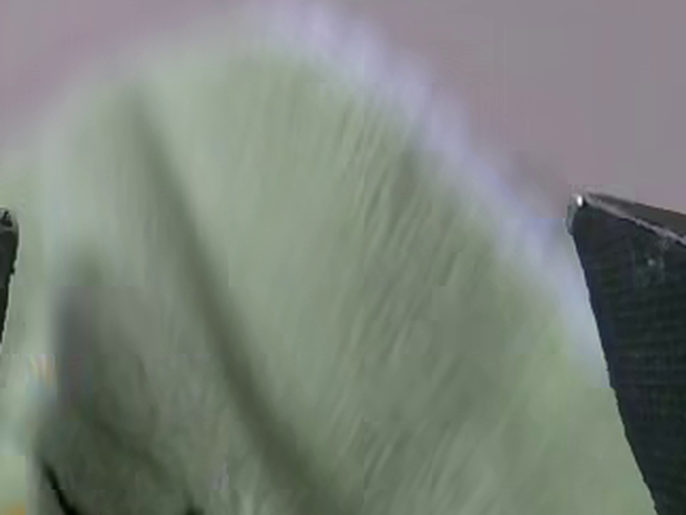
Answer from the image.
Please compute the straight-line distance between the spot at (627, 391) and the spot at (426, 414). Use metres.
0.023 metres
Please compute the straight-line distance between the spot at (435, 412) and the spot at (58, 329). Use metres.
0.049 metres
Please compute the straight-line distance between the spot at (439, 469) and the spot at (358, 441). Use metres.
0.010 metres
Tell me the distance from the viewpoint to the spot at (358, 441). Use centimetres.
10.3 centimetres
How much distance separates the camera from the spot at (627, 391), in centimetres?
9.6 centimetres
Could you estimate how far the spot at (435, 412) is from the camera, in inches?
4.2 inches
